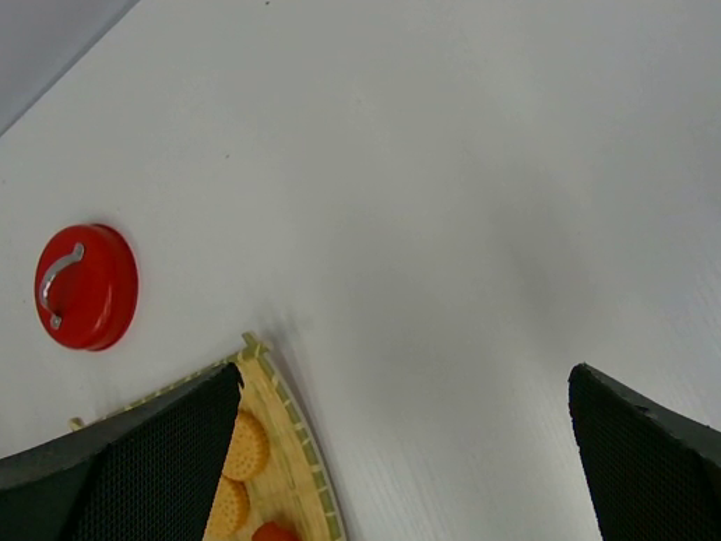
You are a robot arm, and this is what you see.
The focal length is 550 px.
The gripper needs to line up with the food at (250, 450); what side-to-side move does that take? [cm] left 10.8 cm
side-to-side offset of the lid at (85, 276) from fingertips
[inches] left 10.3 in
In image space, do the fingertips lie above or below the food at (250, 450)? above
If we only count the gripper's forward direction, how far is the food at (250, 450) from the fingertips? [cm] 8.1 cm
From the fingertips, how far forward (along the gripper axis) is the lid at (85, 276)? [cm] 21.9 cm
